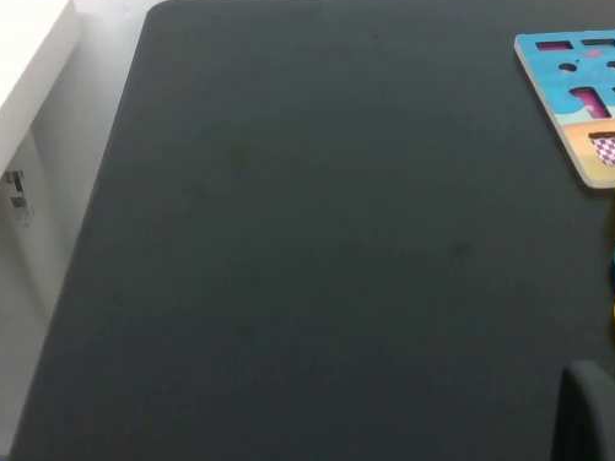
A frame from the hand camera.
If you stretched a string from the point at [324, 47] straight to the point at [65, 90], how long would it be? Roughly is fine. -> About 26 cm.
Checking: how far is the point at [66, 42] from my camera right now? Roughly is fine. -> Looks like 60 cm.
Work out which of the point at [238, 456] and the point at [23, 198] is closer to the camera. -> The point at [238, 456] is the nearer one.
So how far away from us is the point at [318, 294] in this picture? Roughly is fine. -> About 35 cm from the camera.
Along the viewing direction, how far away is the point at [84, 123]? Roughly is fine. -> I'd say 70 cm.
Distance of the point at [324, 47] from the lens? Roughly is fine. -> Looks like 56 cm.
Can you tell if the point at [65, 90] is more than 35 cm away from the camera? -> yes
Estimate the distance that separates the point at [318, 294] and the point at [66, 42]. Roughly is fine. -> Best guess: 36 cm.
